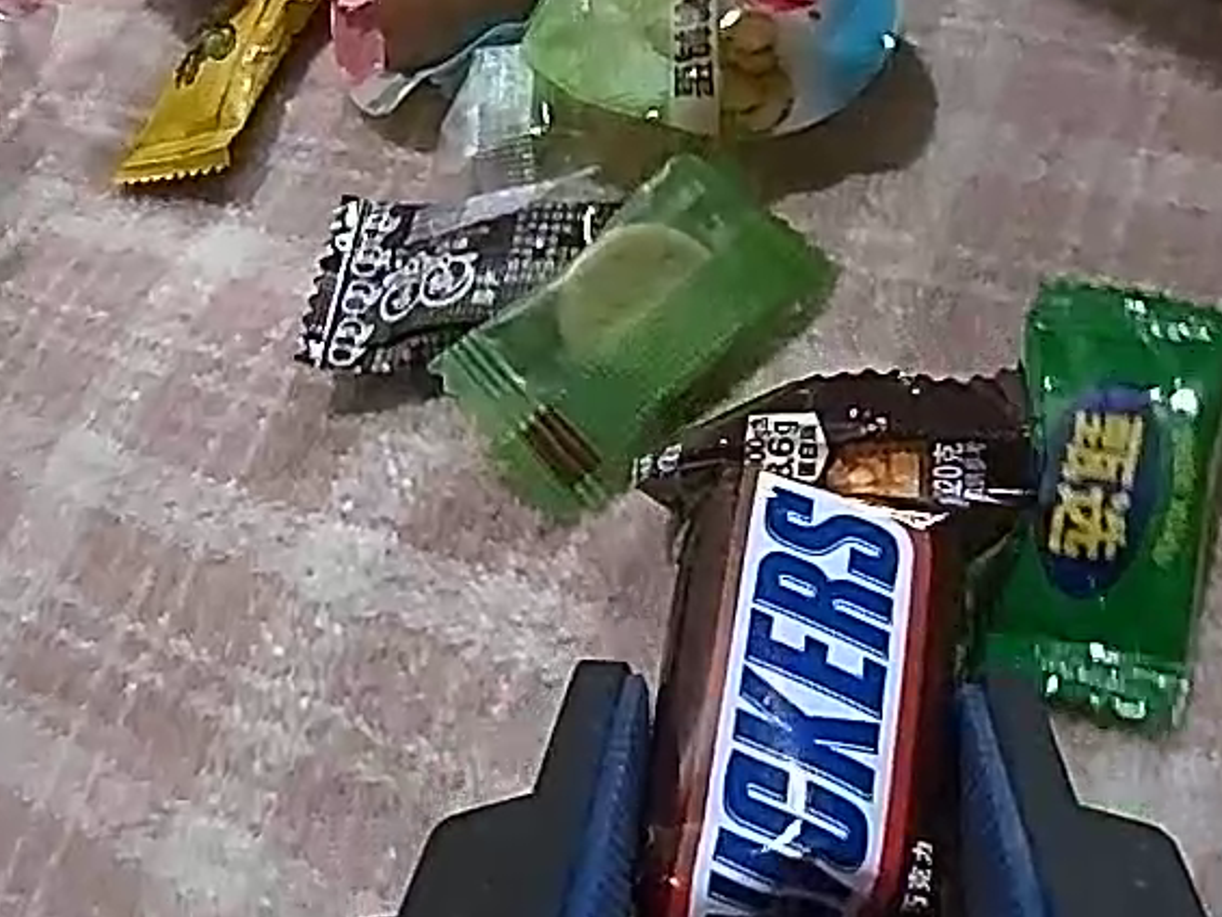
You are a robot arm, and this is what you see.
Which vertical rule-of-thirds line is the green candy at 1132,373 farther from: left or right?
left
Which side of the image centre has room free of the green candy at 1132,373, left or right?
left
